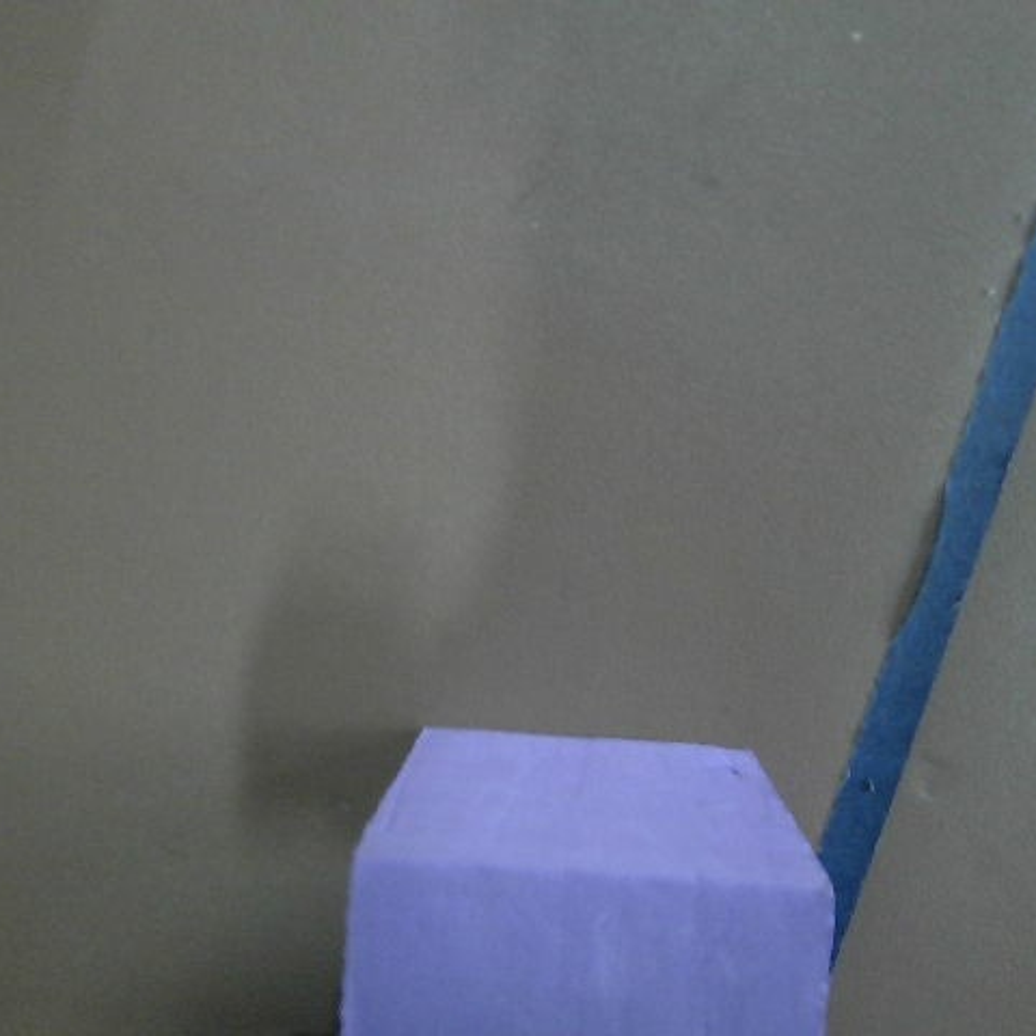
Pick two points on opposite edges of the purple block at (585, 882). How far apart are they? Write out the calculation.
Actual size ~ 5.8 cm
Opposite edges: (352, 882), (827, 882)
Size in the image = 827 - 352 = 475 px
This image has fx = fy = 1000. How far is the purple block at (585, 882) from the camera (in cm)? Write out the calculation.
Depth = focal length * actual size / size in the image = 1000 * 5.8 / 475 = 12.2 cm
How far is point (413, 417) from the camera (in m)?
0.180
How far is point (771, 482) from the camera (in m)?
0.180
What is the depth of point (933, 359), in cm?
17.9
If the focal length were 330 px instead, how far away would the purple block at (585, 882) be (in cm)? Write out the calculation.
Depth = focal length * actual size / size in the image = 330 * 5.8 / 475 = 4.0 cm
